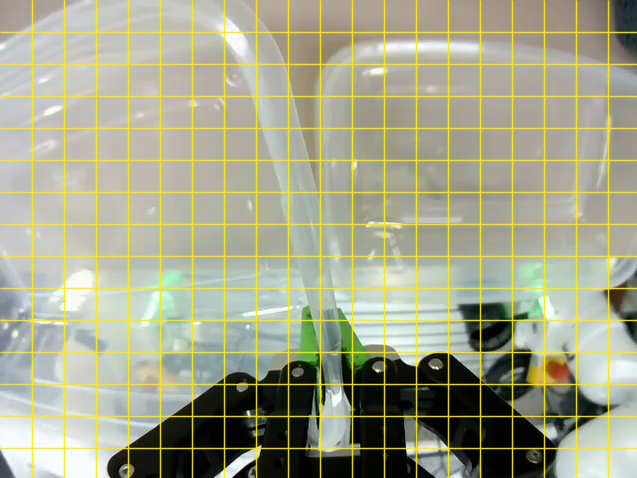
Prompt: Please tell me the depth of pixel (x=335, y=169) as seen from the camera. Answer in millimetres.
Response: 350

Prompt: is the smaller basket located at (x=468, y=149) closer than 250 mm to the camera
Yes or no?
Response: No

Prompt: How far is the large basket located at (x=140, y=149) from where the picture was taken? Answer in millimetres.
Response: 269

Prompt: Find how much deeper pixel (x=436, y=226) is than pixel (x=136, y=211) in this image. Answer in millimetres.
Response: 79

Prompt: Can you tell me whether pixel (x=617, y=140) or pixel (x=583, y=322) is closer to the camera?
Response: pixel (x=617, y=140)

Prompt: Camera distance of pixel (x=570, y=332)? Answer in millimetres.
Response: 453

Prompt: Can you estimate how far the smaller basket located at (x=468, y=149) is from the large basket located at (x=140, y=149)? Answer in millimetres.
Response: 301

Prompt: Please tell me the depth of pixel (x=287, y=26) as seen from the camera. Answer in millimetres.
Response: 277

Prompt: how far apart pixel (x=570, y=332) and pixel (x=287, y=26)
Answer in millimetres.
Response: 557

